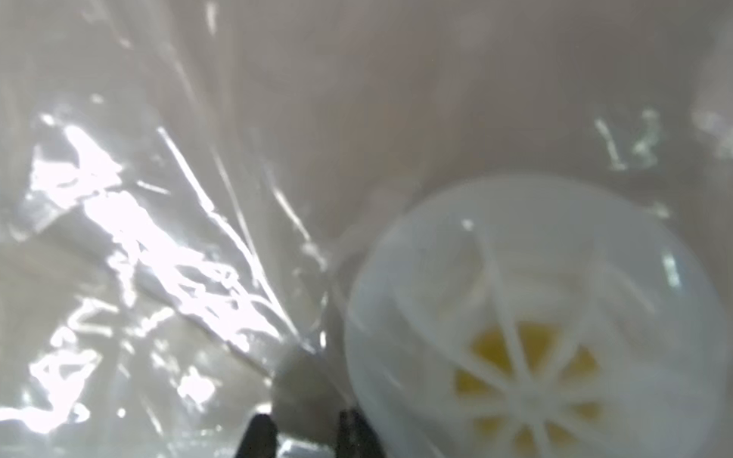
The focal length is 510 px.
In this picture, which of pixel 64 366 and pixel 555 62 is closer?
pixel 555 62

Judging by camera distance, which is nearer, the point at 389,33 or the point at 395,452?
the point at 389,33

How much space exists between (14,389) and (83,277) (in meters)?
0.029

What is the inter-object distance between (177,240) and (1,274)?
0.035 meters

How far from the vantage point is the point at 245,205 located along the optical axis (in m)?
0.083

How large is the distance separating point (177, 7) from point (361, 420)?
72 mm

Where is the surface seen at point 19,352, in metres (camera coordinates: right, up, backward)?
(-0.067, -0.022, -0.093)

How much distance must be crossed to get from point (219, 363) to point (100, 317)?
0.077 ft

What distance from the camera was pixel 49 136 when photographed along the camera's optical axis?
0.078 metres

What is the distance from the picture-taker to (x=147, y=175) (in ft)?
0.266

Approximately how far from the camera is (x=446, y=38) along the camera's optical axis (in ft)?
0.233

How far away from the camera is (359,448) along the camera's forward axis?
0.289 feet

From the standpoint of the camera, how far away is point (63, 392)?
96 mm

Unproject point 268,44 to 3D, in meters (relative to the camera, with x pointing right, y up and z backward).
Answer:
(-0.015, 0.026, -0.072)

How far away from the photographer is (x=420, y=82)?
74mm

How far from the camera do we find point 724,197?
0.258 ft

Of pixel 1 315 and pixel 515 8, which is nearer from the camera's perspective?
pixel 515 8

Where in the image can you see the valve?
(532, 352)
